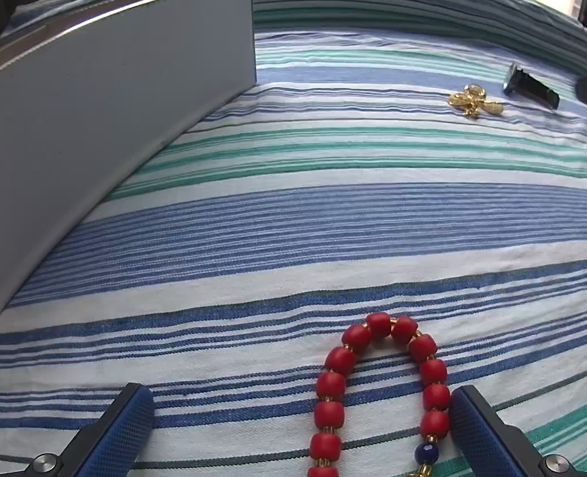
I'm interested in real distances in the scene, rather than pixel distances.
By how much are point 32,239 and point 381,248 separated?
0.558ft

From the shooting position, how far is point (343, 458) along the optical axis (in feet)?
0.293

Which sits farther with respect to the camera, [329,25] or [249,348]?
[329,25]

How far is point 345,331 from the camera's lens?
0.398 ft

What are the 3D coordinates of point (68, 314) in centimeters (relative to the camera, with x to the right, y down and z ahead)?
(-9.8, 2.9, 12.6)

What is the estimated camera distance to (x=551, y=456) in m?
0.054

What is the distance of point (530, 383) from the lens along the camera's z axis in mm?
102

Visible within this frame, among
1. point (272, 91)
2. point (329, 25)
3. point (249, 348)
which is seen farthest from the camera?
point (329, 25)

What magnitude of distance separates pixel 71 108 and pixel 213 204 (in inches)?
3.61

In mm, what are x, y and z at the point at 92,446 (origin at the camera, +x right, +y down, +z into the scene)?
(-52, 50, 65)

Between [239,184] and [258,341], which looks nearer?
[258,341]

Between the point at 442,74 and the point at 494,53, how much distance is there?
0.238m

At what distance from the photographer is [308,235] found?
6.10 inches

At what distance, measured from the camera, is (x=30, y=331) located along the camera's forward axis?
0.392 feet

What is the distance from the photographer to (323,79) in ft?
0.956

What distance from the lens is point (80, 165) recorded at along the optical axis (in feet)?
0.517

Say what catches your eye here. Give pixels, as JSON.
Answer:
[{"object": "red bracelet", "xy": [374, 439]}]

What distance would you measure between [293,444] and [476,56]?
540 millimetres
